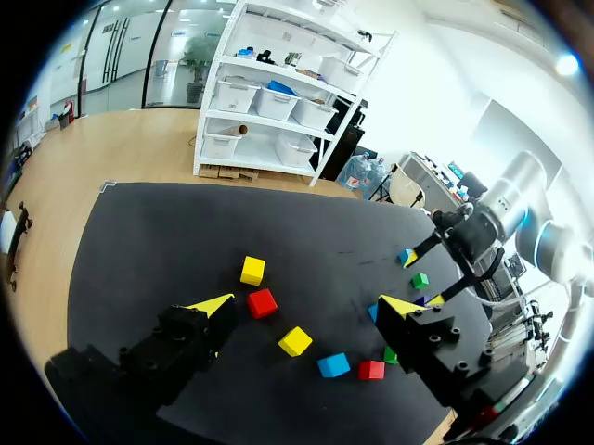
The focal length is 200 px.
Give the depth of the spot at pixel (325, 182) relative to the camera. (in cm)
Close to 215 centimetres.
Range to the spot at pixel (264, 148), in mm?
That's 1742 millimetres.
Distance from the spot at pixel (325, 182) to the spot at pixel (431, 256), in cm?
170 centimetres
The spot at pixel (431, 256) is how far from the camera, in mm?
Roughly 576 millimetres.
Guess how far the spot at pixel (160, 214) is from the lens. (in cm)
Approximately 28 centimetres.
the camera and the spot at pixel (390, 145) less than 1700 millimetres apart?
No
